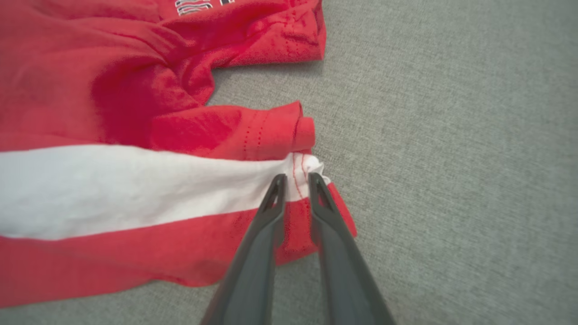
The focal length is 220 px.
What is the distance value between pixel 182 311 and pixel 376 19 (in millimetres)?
210

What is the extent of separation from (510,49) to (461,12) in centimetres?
4.3

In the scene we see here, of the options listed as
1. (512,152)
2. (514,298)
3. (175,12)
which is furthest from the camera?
(175,12)

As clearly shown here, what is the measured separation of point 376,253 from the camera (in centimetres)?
10.4

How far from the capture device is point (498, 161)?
0.375 feet

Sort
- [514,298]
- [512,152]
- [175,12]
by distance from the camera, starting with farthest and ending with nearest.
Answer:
[175,12] > [512,152] > [514,298]

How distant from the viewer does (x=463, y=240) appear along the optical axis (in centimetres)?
10.3

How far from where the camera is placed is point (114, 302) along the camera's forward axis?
0.109 metres

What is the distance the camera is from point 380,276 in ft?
0.330

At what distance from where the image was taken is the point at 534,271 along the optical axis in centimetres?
9.7

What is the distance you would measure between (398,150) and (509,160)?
0.192 feet

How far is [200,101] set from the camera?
0.423ft

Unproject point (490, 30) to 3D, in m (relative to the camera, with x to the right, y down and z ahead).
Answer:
(0.141, -0.091, 0.149)

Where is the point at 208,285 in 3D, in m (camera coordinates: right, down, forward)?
(-0.038, 0.059, 0.105)

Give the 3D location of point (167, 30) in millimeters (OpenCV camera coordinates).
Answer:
(-61, -66, 111)

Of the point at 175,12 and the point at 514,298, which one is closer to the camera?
the point at 514,298

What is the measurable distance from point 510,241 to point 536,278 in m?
0.019

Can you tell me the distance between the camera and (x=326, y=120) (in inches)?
4.99

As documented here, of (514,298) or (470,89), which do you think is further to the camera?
(470,89)

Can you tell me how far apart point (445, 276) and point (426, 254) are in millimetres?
12

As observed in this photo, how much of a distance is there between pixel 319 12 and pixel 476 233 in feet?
0.472

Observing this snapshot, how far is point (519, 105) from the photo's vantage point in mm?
125

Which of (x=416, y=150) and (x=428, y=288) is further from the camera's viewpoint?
(x=416, y=150)
